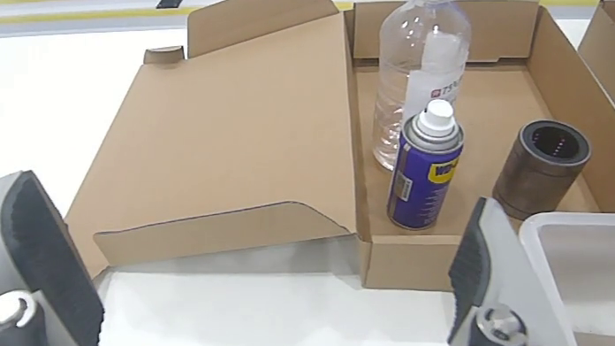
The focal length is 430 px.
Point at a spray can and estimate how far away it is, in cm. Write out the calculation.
Position in the image: (431, 141)
Edge pixels: (397, 157), (454, 171)
Span in pixels = sqrt((454 - 397)^2 + (171 - 157)^2) = 59 px
Real span ≈ 4.1 cm
Distance from the camera = focal length * real span / span in pixels = 430 * 4.1 / 59 = 29.9 cm
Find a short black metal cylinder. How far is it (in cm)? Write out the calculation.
Position in the image: (537, 157)
Edge pixels: (511, 151), (568, 189)
Span in pixels = sqrt((568 - 511)^2 + (189 - 151)^2) = 69 px
Real span ≈ 4.9 cm
Distance from the camera = focal length * real span / span in pixels = 430 * 4.9 / 69 = 30.5 cm
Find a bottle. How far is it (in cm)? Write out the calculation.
Position in the image: (423, 41)
Edge pixels: (379, 58), (464, 65)
Span in pixels = sqrt((464 - 379)^2 + (65 - 58)^2) = 85 px
Real span ≈ 6.2 cm
Distance from the camera = focal length * real span / span in pixels = 430 * 6.2 / 85 = 31.4 cm
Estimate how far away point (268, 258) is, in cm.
35.4
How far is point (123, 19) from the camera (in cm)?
247.0
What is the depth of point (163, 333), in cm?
32.1
